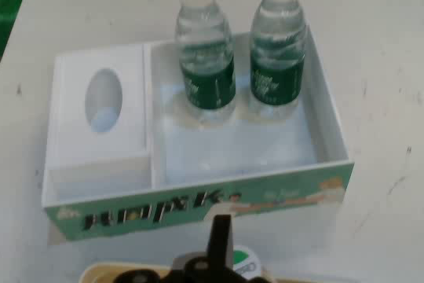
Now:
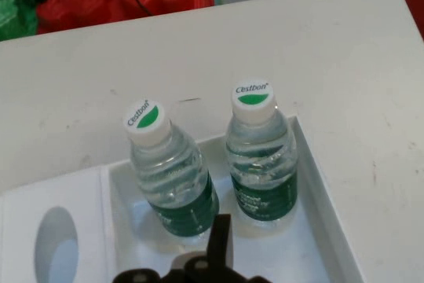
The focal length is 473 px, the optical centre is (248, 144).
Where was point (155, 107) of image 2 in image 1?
out of view
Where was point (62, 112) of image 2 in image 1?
[105, 13]
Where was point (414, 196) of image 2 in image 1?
[394, 108]
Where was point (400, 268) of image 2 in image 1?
[375, 157]
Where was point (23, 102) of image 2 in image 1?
[72, 1]
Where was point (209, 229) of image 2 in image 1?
[225, 106]
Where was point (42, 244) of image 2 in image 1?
[90, 97]
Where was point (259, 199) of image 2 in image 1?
[271, 79]
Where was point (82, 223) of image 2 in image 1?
[126, 83]
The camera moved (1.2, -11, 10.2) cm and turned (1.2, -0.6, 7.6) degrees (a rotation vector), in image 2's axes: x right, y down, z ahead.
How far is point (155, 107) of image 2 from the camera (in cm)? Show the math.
Same point in image 1: out of view, so can't triangulate
Depth ≈ 34.1 cm
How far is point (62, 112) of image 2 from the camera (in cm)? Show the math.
Same point in image 1: (105, 13)
Lens distortion: small
With the camera's turn undone = (105, 13) rotated by (-1.2, 0.6, -7.6) degrees = (96, 44)
Shift in y = 44 - 112 = -68 px
Pixels from centre = 44 - 144 = -100 px
Depth = (focal length × move down - pixels from centre × move ahead) / shift = (473 × (-11) - (-100) × 10.2) / (-68) = (-5203 - (-1020)) / (-68) = -4183 / (-68) = 61.5 cm
